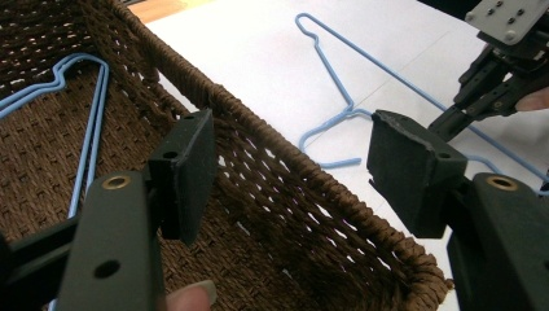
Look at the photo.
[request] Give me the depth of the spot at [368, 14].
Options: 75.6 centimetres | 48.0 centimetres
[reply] 48.0 centimetres
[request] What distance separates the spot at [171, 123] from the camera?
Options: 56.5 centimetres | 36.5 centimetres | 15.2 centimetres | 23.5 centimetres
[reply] 23.5 centimetres
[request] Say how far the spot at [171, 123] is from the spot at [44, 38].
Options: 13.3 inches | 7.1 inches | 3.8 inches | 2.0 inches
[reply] 7.1 inches
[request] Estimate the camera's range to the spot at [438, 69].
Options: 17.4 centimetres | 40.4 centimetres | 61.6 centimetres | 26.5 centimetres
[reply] 40.4 centimetres
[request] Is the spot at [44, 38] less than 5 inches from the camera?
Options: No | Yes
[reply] No
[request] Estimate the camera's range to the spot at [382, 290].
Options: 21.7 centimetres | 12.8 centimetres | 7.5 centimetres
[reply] 12.8 centimetres
